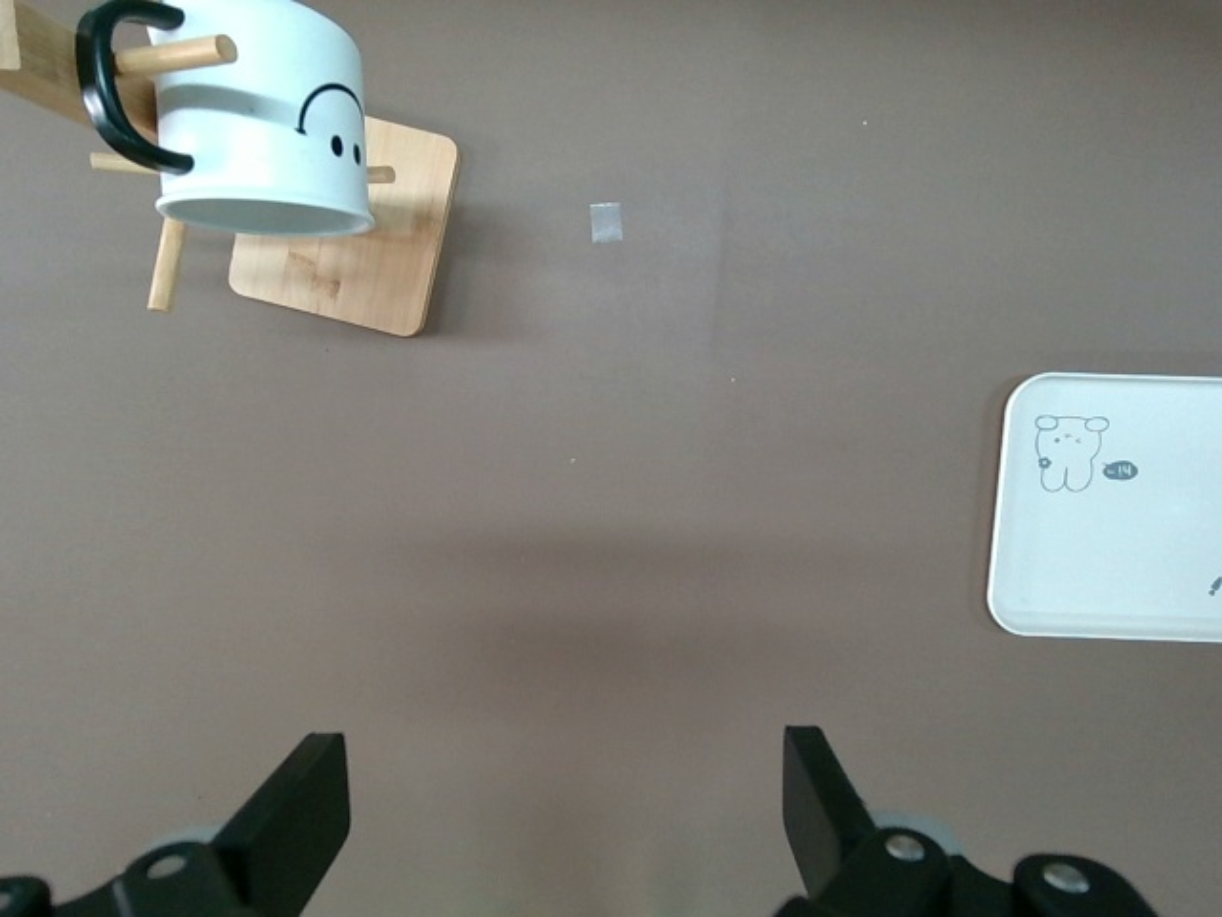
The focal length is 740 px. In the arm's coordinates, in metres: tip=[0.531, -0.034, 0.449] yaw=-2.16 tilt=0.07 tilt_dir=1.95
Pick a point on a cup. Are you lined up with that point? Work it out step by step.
Cup: pixel (260, 153)
Going straight down, the gripper lands at: (627, 460)
Gap right in the image ≈ -0.144 m
Gap up in the image ≈ 0.174 m
Image right, in the arm's axes = (cos(yaw), sin(yaw)) = (cos(-2.16), sin(-2.16)) = (-0.556, -0.831)
Image up, in the arm's axes = (-sin(yaw), cos(yaw)) = (0.831, -0.556)
Move = gap right · image right + gap up · image up = -0.144 · (-0.556, -0.831) + 0.174 · (0.831, -0.556) = (0.225, 0.023) m
Goal = tip + move = (0.531, -0.034) + (0.225, 0.023) = (0.756, -0.011) m
Distance to move = √(0.225² + 0.023²) = 0.226 m
Lined up (within 0.02 m)? 0.226 ≥ 0.02, so no
